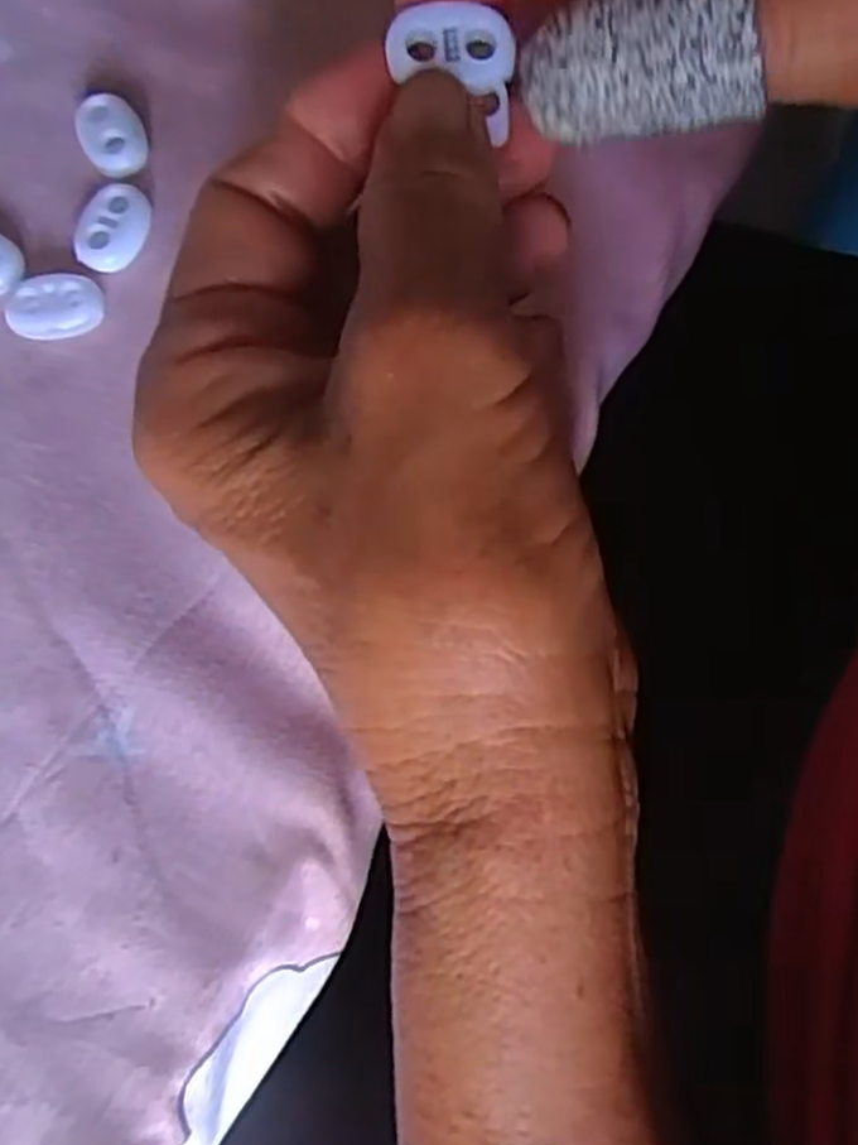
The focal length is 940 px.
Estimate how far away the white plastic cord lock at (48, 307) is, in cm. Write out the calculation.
Opposite edges: (3, 312), (105, 301)
True size ≈ 2.5 cm
Apparent size = √((105 - 3)² + (312 - 301)²) = 103 px
Distance = focal length × true size / apparent size = 940 × 2.5 / 103 = 22.8 cm
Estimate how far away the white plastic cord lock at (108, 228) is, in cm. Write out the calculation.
Opposite edges: (111, 183), (111, 274)
True size ≈ 2.2 cm
Apparent size = 274 - 183 = 91 px
Distance = focal length × true size / apparent size = 940 × 2.2 / 91 = 22.7 cm
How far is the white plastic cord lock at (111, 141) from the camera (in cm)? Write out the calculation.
Opposite edges: (111, 93), (111, 178)
True size ≈ 2.1 cm
Apparent size = 178 - 93 = 85 px
Distance = focal length × true size / apparent size = 940 × 2.1 / 85 = 23.2 cm
